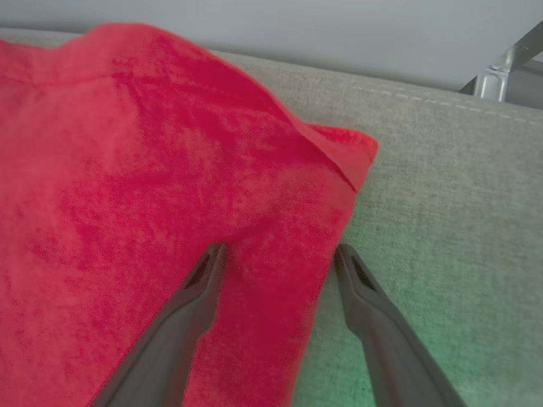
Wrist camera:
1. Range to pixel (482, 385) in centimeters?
Roughly 10.1 centimeters
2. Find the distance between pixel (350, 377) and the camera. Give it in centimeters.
Roughly 10.2 centimeters
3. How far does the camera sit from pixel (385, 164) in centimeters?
Roughly 11.4 centimeters
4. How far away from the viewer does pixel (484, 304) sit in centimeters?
Roughly 10.8 centimeters
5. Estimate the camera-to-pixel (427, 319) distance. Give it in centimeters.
Roughly 10.8 centimeters
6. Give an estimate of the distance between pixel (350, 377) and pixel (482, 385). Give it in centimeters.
Roughly 5.2 centimeters
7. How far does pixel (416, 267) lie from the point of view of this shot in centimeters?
Roughly 10.6 centimeters
